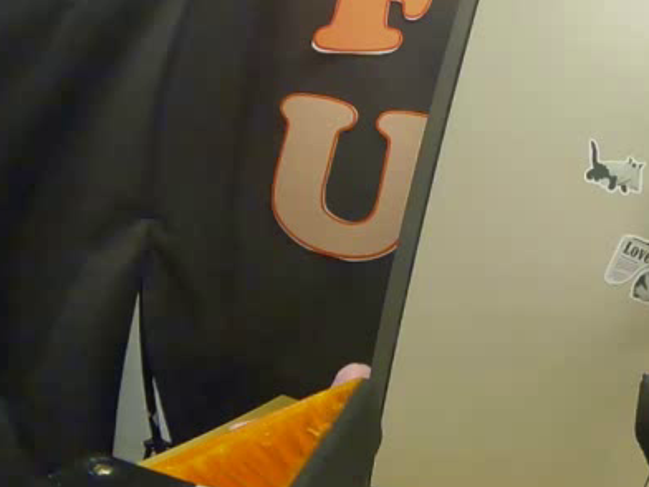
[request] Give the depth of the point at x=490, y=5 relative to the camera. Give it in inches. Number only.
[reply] 16.3
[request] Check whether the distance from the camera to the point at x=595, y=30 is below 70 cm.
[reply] yes
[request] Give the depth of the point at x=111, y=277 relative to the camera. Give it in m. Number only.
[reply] 0.869
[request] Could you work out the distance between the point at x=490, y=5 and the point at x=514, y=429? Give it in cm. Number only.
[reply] 43.8
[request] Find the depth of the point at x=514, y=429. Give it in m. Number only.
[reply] 0.429
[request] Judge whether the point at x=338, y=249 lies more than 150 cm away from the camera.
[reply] no
